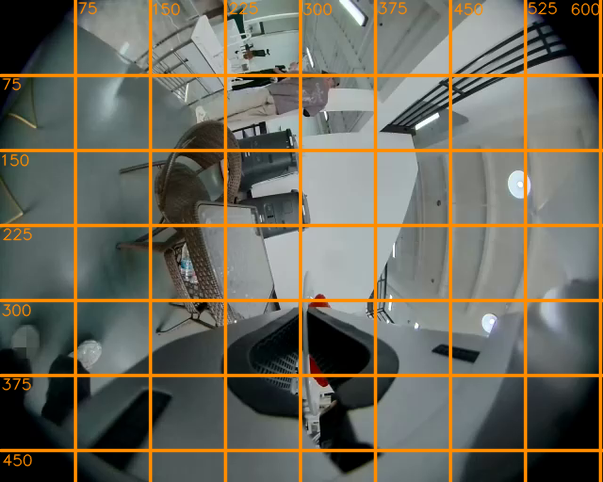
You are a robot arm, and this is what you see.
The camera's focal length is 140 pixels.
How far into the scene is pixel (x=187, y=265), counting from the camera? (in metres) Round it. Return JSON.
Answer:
{"result_m": 0.6}
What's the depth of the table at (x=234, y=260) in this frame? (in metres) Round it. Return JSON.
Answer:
{"result_m": 0.5}
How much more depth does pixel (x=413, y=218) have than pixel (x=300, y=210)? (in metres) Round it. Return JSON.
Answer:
{"result_m": 3.4}
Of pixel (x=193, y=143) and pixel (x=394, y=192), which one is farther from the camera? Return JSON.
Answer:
{"result": "pixel (x=394, y=192)"}
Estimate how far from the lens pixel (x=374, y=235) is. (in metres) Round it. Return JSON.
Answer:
{"result_m": 2.6}
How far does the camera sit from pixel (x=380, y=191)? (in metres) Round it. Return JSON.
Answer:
{"result_m": 2.4}
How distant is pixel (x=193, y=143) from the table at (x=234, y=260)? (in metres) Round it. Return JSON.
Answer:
{"result_m": 0.6}
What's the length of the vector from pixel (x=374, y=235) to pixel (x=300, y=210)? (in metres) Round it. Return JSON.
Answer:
{"result_m": 1.7}
